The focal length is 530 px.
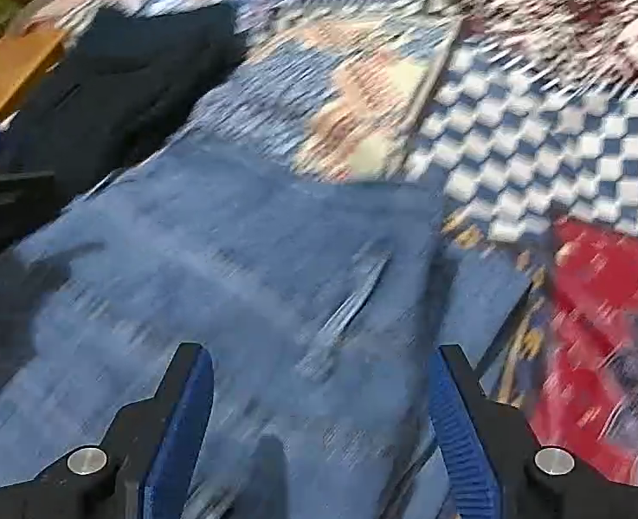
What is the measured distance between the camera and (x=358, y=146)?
279mm

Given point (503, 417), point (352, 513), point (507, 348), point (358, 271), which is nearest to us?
point (503, 417)

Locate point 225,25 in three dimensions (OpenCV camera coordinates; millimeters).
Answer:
(-90, -223, 472)

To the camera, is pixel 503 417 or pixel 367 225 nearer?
pixel 503 417

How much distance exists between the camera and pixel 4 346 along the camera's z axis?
17.3 centimetres

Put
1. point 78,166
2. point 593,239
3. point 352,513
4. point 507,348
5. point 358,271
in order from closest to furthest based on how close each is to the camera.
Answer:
point 352,513
point 358,271
point 507,348
point 593,239
point 78,166

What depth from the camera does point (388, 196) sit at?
201mm

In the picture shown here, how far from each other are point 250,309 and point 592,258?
0.169 meters

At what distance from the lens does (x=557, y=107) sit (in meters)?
0.307

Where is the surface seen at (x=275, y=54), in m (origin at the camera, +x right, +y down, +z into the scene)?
(-0.030, -0.143, 0.352)

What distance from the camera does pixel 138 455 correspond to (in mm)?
78

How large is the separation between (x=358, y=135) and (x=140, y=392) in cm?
18.2

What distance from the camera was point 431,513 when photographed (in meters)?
0.157

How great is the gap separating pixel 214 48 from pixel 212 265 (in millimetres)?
270

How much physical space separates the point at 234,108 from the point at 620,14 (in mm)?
279

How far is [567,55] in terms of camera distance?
314mm

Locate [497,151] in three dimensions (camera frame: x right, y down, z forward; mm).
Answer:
(104, -62, 293)

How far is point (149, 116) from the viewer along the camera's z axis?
0.314 metres

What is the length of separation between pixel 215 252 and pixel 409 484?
0.354 ft

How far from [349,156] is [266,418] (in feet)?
0.530

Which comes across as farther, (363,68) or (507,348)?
(363,68)

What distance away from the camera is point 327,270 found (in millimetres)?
190

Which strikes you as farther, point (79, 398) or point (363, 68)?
point (363, 68)
